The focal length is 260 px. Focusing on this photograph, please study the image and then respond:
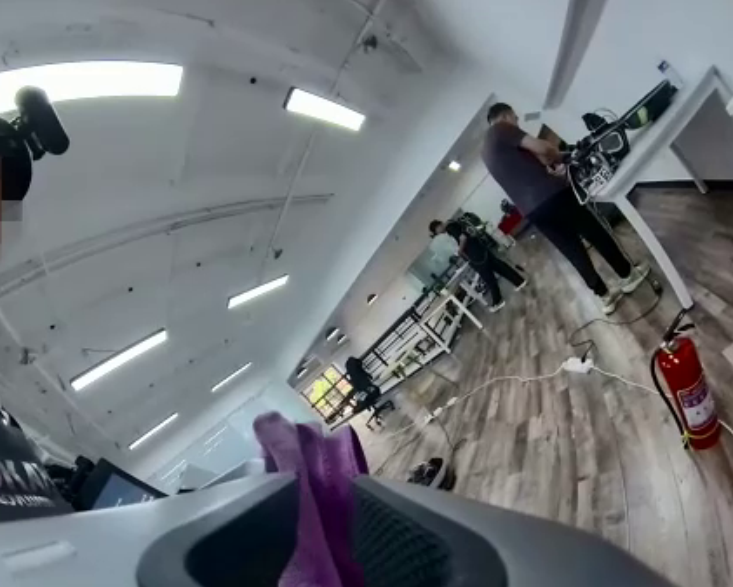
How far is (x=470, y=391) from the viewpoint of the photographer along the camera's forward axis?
2435 mm

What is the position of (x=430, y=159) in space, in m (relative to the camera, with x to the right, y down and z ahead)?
(0.948, -1.956, 3.799)

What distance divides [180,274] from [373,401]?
3.544 meters

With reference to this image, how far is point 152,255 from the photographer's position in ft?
8.482

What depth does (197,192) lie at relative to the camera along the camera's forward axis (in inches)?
98.73

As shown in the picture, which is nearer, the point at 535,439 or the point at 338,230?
the point at 535,439

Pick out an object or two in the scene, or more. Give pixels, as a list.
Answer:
- hanging cloth [319, 518]

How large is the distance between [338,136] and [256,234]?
1.910 m

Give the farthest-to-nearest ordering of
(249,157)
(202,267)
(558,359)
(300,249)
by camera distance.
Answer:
1. (300,249)
2. (202,267)
3. (249,157)
4. (558,359)

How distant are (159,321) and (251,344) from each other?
2476 millimetres

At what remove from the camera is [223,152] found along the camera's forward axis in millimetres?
2439

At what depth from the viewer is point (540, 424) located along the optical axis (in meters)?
1.276

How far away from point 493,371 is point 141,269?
4.058 meters

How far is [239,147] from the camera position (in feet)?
8.364

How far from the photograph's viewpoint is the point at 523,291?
12.020ft

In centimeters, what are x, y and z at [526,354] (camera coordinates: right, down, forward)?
(141.3, 47.7, 214.1)

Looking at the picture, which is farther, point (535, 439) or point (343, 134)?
point (343, 134)

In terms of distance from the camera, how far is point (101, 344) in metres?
2.535
